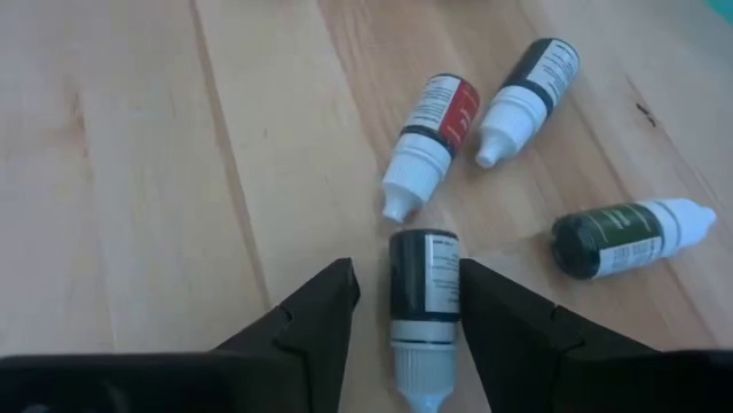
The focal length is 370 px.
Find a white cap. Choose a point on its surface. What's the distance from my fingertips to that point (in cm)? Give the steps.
Where the fingertips would meet: pixel (404, 272), depth ≈ 10.9 cm
White cap: pixel (420, 156), depth ≈ 10.3 cm
Forward = object depth − fingertip depth = 10.3 − 10.9 = -0.6 cm
Right of the fingertips ≈ 0.4 cm
Down from the fingertips ≈ -3.3 cm
Total distance = √(forward² + right² + down²) = √((-0.6)² + 0.4² + (-3.3)²) = 3.4 cm
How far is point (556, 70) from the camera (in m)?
0.113
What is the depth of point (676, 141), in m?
0.131
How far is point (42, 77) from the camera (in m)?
0.118
